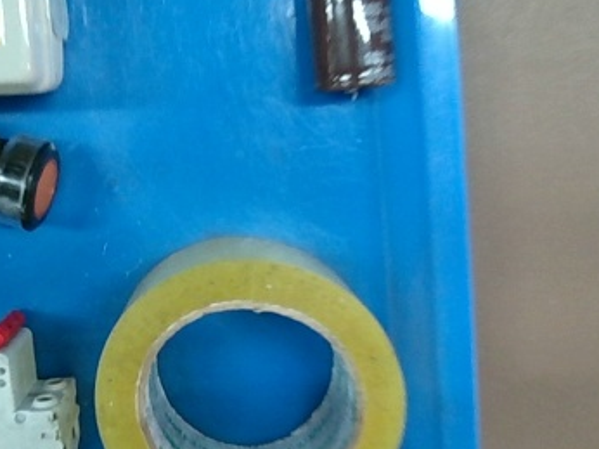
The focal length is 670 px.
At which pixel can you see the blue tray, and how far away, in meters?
(438, 103), 0.251 meters

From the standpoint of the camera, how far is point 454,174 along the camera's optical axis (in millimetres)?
256

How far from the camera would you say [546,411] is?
0.31 m

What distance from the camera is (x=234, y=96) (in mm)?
267

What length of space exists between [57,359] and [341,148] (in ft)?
0.49

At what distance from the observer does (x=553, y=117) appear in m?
0.29

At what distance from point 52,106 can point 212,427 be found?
5.96 inches

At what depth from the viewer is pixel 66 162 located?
0.26 meters

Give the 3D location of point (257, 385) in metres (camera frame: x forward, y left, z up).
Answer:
(0.289, 0.019, -0.070)

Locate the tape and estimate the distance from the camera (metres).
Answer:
(251, 392), 0.289 metres

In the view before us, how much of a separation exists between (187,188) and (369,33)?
0.09 meters

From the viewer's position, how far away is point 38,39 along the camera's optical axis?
0.21 m

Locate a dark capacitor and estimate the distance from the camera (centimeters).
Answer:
[350, 25], 24.5 centimeters

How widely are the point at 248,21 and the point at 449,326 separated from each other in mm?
140

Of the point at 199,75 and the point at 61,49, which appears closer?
the point at 61,49

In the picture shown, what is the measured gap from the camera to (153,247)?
27.2 cm

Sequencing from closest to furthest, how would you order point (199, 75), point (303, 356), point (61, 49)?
point (61, 49) < point (199, 75) < point (303, 356)

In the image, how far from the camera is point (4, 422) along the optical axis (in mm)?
238

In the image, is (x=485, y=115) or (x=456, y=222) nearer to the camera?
(x=456, y=222)

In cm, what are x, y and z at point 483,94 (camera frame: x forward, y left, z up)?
(28.2, -7.2, 5.1)
